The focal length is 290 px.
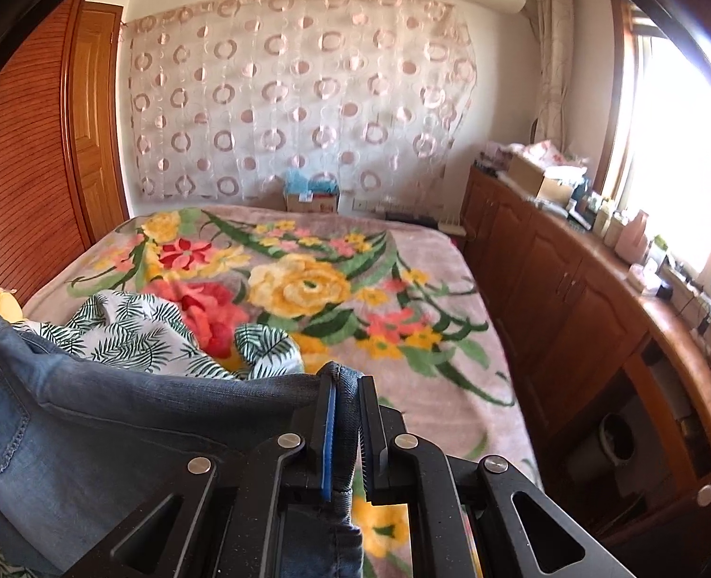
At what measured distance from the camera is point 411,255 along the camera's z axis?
0.982 metres

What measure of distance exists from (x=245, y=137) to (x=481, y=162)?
1445 millimetres

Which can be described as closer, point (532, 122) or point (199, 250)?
point (199, 250)

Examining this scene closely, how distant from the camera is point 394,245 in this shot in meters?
1.027

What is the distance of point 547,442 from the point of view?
813mm

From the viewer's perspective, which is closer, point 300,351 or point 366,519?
point 366,519

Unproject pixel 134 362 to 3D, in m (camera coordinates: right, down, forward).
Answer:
(-0.323, 0.102, 0.323)

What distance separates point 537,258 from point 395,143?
1029 mm

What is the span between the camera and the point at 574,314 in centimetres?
81.9

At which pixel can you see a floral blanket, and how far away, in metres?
(301, 282), 0.804 metres

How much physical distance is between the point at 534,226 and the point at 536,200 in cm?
13.2

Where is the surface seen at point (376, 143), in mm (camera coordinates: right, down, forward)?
(127, -866, 1566)

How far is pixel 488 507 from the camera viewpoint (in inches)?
1.93

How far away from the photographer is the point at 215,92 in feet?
4.215

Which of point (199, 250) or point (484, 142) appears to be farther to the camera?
point (484, 142)

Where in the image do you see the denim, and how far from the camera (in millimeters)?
(112,433), 147 millimeters

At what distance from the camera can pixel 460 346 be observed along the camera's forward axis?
655 mm

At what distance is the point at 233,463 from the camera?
66 millimetres

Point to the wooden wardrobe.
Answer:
(27, 178)

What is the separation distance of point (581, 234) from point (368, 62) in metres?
1.392
